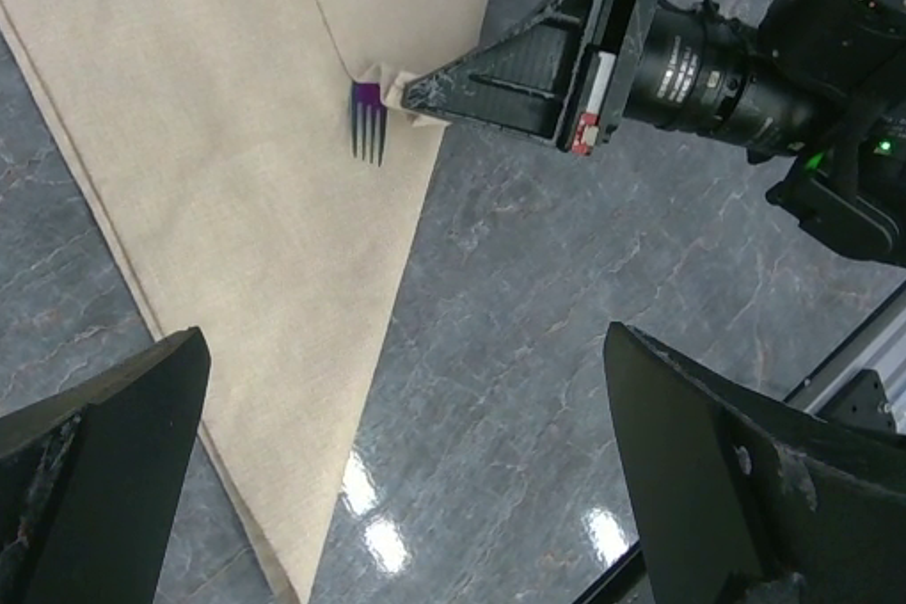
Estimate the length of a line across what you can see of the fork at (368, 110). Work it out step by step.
Physical size ≈ 4.3 cm
Endpoints: (368, 84), (368, 160)
Apparent size = 160 − 84 = 76 px
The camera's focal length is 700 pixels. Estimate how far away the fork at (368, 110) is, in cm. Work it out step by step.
Depth = focal length × physical size ÷ apparent size = 700 × 4.3 ÷ 76 = 39.6 cm
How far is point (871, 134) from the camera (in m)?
0.330
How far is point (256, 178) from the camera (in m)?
0.369
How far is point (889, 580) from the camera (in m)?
0.061
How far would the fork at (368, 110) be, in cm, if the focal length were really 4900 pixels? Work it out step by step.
Depth = focal length × physical size ÷ apparent size = 4900 × 4.3 ÷ 76 = 277.2 cm
